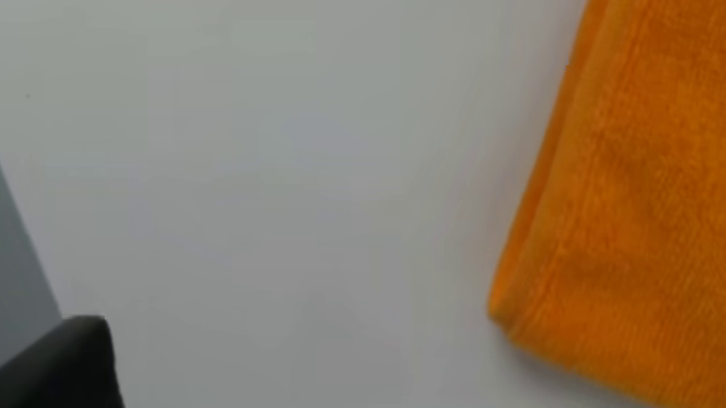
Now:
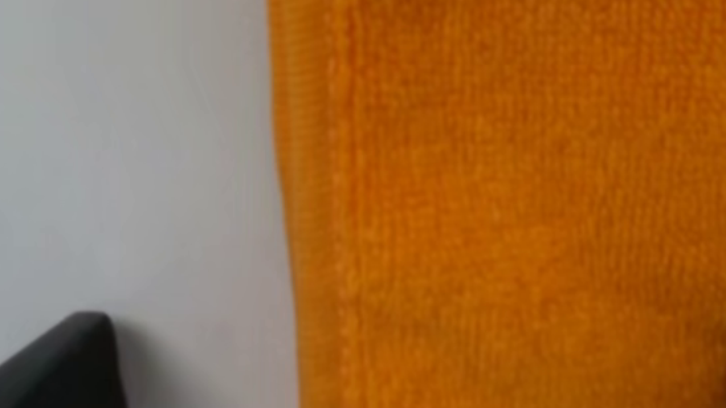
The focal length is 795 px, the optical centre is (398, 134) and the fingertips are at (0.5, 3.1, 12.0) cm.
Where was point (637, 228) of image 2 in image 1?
out of view
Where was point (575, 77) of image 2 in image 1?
out of view
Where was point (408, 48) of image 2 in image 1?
out of view
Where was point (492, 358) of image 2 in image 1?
[666, 205]
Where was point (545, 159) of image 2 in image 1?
out of view
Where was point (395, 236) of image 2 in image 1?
[639, 103]
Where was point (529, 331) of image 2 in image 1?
[698, 197]
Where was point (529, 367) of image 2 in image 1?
[687, 220]
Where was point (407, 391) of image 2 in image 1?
[608, 203]
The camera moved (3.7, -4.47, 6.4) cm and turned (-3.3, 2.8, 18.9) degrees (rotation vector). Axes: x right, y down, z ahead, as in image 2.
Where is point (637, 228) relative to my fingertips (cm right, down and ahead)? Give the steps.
In image 1: out of view, so can't triangulate
Depth: about 11.2 cm
Right of the camera = (x - centre x) * depth / focal length = (637 - 398) * 11.2 / 795 = 3.4 cm
Down from the camera = (y - centre y) * depth / focal length = (228 - 134) * 11.2 / 795 = 1.3 cm
Offset = (right, down, depth) - fingertips = (3.4, 1.3, 11.2) - (0.5, 3.1, 12.0) = (2.9, -1.8, -0.8) cm
Between the fingers? no
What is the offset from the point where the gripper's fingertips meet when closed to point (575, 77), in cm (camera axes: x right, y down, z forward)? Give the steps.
In image 1: out of view, so can't triangulate
Depth: about 10.6 cm
Right of the camera = (x - centre x) * depth / focal length = (575 - 398) * 10.6 / 795 = 2.4 cm
Down from the camera = (y - centre y) * depth / focal length = (77 - 134) * 10.6 / 795 = -0.8 cm
Offset = (right, down, depth) - fingertips = (2.4, -0.8, 10.6) - (0.5, 3.1, 12.0) = (1.9, -3.9, -1.4) cm
Between the fingers? no
